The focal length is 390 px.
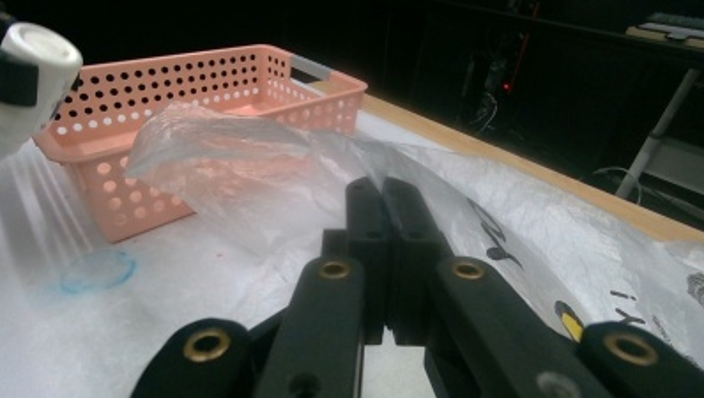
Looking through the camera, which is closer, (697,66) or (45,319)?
(45,319)

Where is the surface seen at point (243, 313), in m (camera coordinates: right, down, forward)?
(-0.072, 0.077, 0.254)

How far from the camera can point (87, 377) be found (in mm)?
211

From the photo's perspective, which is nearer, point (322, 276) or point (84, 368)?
point (322, 276)

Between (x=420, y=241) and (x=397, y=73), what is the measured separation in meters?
1.459

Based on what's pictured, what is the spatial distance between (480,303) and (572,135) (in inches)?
73.46

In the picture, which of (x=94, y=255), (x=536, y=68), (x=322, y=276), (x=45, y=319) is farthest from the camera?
(x=536, y=68)

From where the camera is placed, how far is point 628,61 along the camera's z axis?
140.3 cm

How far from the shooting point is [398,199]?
0.321 ft

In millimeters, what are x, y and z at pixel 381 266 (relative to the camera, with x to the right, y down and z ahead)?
(6, 14, 82)

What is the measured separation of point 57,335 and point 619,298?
0.365 metres

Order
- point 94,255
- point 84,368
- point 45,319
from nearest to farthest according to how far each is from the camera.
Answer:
point 84,368
point 45,319
point 94,255

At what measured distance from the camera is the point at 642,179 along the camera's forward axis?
1422mm

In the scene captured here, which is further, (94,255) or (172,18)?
(172,18)

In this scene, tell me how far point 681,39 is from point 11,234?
125.5 cm

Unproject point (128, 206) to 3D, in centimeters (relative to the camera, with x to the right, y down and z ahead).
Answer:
(-17.2, 0.5, 29.1)

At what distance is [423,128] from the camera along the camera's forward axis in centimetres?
56.6

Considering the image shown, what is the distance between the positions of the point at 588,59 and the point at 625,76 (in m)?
0.176

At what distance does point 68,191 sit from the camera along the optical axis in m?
0.350

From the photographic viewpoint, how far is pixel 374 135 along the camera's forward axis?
1.664 feet

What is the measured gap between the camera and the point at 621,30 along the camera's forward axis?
153.0 cm

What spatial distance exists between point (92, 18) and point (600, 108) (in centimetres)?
173.4

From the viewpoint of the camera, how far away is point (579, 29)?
91.1 centimetres
